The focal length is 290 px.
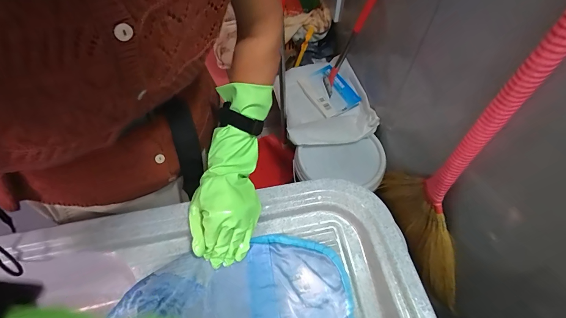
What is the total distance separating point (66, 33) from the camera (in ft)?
0.558

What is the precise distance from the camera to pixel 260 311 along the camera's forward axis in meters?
0.391

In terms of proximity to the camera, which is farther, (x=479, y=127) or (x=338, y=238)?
(x=479, y=127)

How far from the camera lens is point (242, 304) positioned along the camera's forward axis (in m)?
0.395

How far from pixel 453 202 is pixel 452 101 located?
245 mm

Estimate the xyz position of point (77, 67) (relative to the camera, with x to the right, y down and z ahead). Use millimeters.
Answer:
(-133, -59, 187)

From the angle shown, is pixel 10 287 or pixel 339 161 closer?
pixel 10 287

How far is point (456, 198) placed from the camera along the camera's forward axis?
69.3 centimetres

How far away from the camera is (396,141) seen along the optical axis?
96.1cm

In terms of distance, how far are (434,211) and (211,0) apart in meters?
0.711

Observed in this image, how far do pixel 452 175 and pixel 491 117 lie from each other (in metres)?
0.176

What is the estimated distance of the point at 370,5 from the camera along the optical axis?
923 mm

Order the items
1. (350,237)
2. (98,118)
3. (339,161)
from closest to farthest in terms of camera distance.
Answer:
(98,118)
(350,237)
(339,161)

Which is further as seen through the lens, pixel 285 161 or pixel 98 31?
pixel 285 161

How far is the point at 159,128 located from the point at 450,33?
0.643 meters

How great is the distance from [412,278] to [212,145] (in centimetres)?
31.8

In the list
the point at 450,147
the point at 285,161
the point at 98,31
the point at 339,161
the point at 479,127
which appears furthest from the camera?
the point at 285,161

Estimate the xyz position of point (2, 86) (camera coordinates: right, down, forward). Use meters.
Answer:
(-0.163, -0.042, 0.168)

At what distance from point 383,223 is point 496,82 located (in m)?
0.322

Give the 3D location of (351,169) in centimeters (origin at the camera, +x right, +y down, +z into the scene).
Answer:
(21.9, 3.3, 92.1)

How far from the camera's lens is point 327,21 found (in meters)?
1.243

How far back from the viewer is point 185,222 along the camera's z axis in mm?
413

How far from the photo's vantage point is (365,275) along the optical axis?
417 mm
